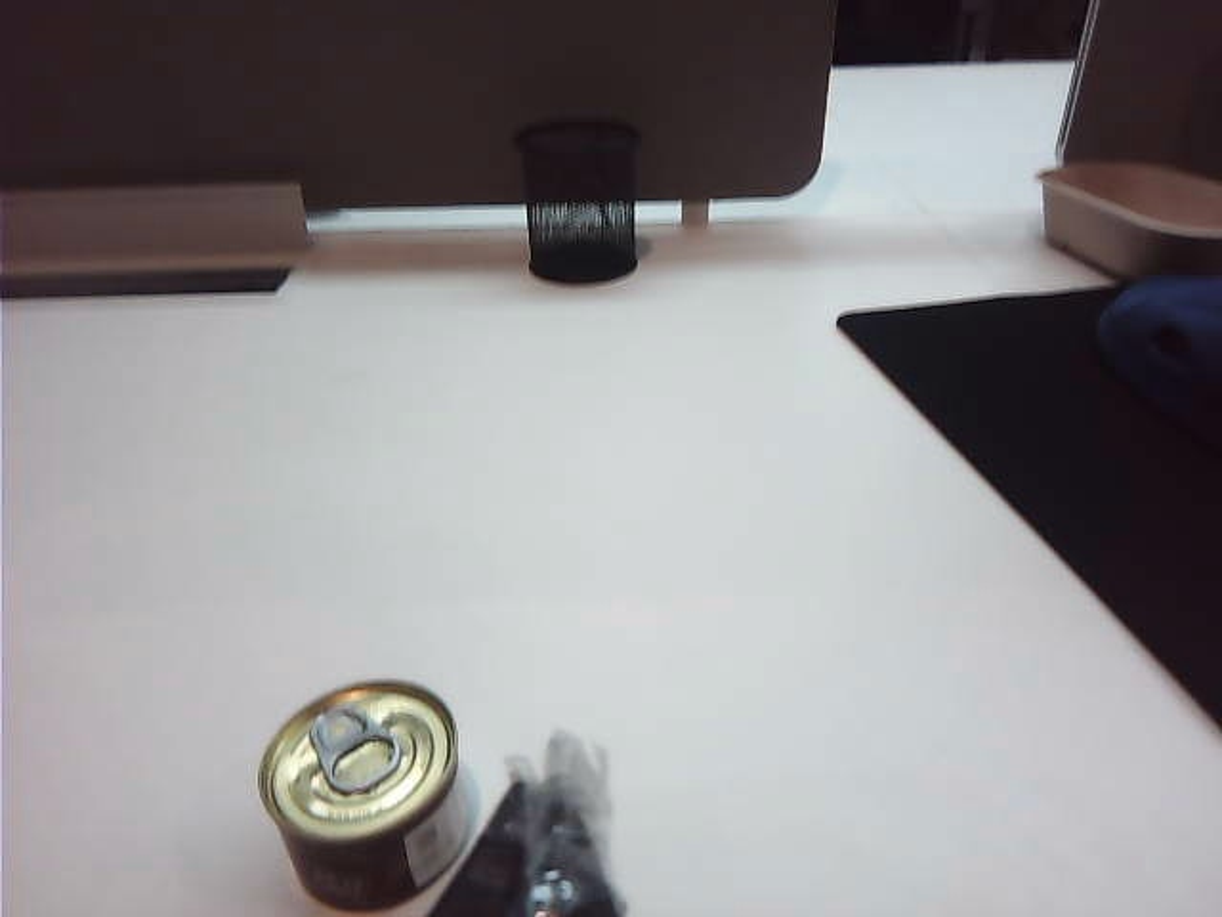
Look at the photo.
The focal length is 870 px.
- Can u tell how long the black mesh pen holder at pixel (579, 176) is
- 4.6 inches
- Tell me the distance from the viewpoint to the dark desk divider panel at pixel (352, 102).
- 27.0 inches
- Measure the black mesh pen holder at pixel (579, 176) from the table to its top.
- 3.7 inches
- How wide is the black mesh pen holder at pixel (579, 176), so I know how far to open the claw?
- 3.0 inches
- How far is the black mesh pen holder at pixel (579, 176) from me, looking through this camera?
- 23.9 inches
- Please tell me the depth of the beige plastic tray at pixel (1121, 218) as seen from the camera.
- 23.3 inches
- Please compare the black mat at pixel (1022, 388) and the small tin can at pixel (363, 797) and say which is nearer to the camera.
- The small tin can
